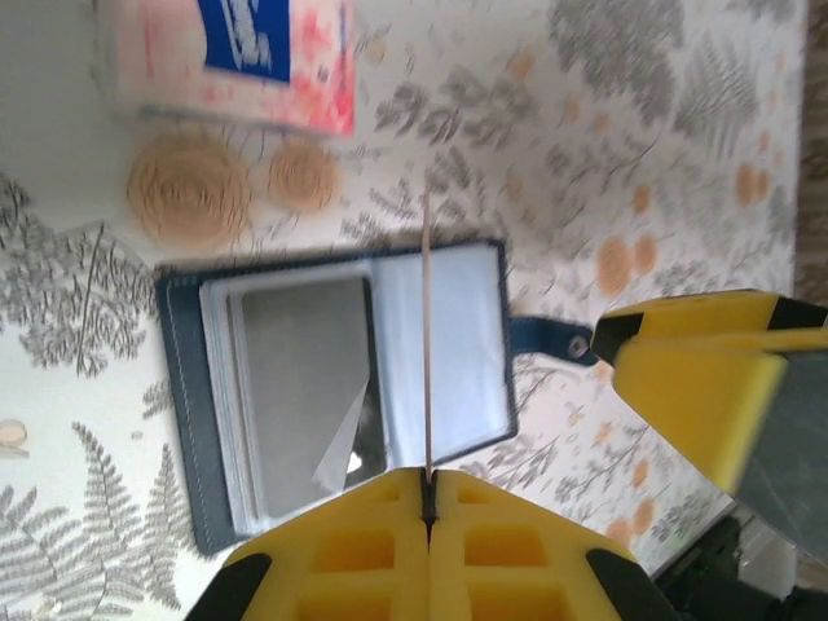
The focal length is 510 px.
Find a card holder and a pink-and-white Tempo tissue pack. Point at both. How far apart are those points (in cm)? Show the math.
Card holder: at (475, 337), depth ≈ 24.0 cm
Pink-and-white Tempo tissue pack: at (249, 61), depth ≈ 15.2 cm
Offset across the image ≈ 11.8 cm
Depth offset = 24.0 − 15.2 = 8.8 cm
Distance = √(offset across the image² + depth offset²) = √(11.8² + 8.8²) = 14.7 cm
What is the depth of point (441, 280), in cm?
22.8
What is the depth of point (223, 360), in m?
0.174
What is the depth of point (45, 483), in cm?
15.4
